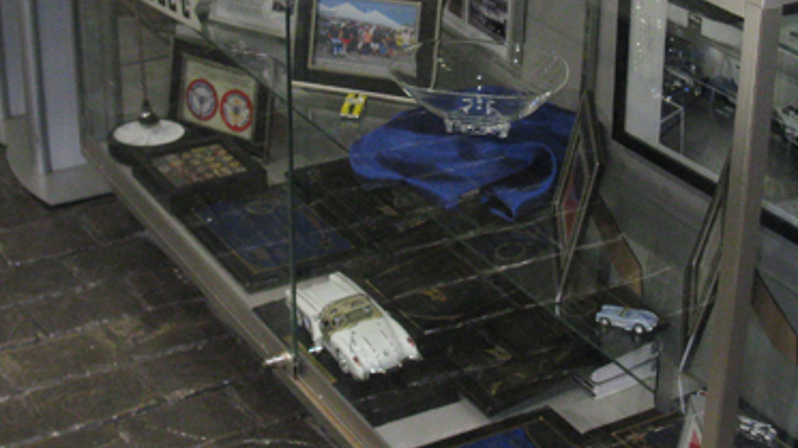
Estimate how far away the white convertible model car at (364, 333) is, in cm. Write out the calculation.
Edges: (299, 283), (392, 370)
Actual size ≈ 22.8 cm
Size in the image = √((392 − 299)² + (370 − 283)²) = 127 px
Focal length ≈ 1470 px
Distance from the camera = focal length × actual size / size in the image = 1470 × 22.8 / 127 = 263.9 cm
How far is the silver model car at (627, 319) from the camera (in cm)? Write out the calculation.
Edges: (594, 314), (659, 324)
Actual size ≈ 9.8 cm
Size in the image = √((659 − 594)² + (324 − 314)²) = 66 px
Distance from the camera = focal length × actual size / size in the image = 1470 × 9.8 / 66 = 218.3 cm
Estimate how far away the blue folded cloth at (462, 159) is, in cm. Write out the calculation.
Edges: (348, 162), (565, 156)
Actual size ≈ 37.4 cm
Size in the image = √((565 − 348)² + (162 − 156)²) = 217 px
Distance from the camera = focal length × actual size / size in the image = 1470 × 37.4 / 217 = 253.4 cm
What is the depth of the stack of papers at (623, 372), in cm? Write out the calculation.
Edges: (583, 386), (658, 348)
Actual size ≈ 12.8 cm
Size in the image = √((658 − 583)² + (386 − 348)²) = 84 px
Distance from the camera = focal length × actual size / size in the image = 1470 × 12.8 / 84 = 224.0 cm
